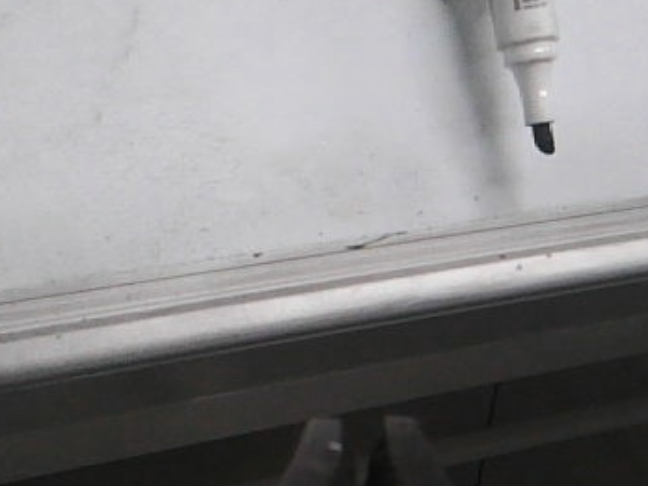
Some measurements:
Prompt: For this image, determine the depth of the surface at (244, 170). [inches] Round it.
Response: ~8 inches.

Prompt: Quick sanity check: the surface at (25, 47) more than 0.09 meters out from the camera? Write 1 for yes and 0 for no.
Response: 1

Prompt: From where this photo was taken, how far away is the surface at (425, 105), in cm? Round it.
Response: ~22 centimeters.

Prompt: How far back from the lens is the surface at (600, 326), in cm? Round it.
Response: ~23 centimeters.

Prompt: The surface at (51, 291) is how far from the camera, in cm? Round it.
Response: ~20 centimeters.

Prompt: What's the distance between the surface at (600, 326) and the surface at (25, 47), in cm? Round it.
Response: ~15 centimeters.

